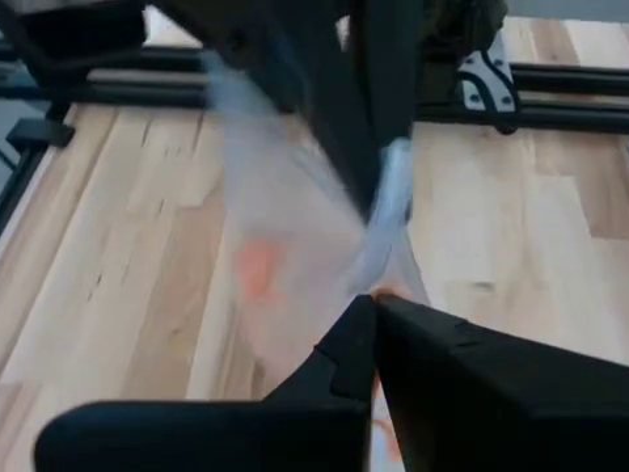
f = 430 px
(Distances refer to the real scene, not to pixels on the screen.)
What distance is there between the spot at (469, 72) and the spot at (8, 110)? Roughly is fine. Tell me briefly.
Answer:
It's about 18 in.
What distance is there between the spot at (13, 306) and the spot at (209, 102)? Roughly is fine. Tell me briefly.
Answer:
It's about 10 in.
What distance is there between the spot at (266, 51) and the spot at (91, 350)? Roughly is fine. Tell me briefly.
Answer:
It's about 11 in.
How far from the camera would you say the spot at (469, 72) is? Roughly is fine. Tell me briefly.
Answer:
16 in.
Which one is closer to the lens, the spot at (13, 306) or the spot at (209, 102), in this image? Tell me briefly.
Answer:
The spot at (13, 306) is closer.
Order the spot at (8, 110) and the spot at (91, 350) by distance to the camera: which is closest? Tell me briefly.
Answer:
The nearer one is the spot at (91, 350).
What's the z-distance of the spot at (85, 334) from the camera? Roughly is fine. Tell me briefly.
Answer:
About 12 in from the camera.
